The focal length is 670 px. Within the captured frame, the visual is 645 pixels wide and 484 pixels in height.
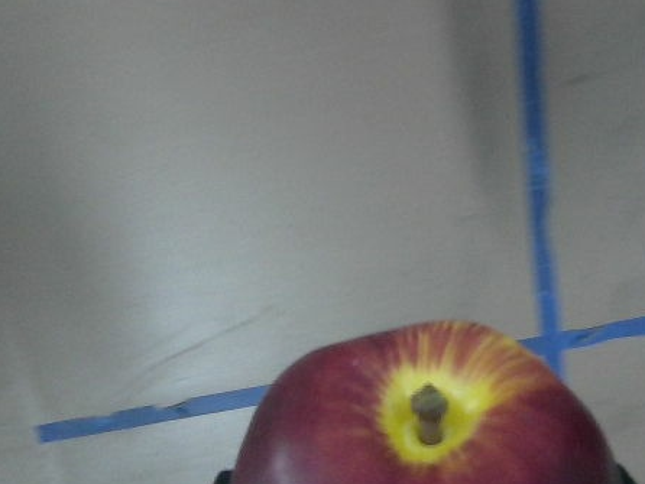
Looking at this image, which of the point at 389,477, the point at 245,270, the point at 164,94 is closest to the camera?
the point at 389,477

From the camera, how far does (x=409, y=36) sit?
28.1 centimetres

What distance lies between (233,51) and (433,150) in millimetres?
95

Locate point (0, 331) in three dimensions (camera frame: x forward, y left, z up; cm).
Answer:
(32.0, 14.8, -4.1)

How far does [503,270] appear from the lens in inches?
12.37

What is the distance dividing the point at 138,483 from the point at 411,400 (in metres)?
0.255

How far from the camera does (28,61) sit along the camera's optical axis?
283mm

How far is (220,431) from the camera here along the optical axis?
1.111 ft

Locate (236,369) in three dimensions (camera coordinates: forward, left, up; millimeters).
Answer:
(328, 41, -62)

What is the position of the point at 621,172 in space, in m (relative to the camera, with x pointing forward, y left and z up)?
(0.299, -0.136, 0.032)

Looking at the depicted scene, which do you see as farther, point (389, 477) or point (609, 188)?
point (609, 188)

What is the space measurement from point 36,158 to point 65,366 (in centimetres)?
9.9

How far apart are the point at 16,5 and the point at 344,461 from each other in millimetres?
238

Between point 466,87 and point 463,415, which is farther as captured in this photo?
point 466,87

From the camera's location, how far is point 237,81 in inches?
11.24

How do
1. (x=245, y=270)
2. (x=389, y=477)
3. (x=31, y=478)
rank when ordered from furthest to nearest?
(x=31, y=478), (x=245, y=270), (x=389, y=477)

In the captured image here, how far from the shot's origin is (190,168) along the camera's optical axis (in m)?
0.297

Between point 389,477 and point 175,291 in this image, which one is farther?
point 175,291

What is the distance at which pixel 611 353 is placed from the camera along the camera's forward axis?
32.9cm

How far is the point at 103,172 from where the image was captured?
0.297 m

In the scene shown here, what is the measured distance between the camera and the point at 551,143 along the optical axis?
11.62 inches

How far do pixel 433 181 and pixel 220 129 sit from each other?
0.314 ft

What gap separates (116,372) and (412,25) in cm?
21.0
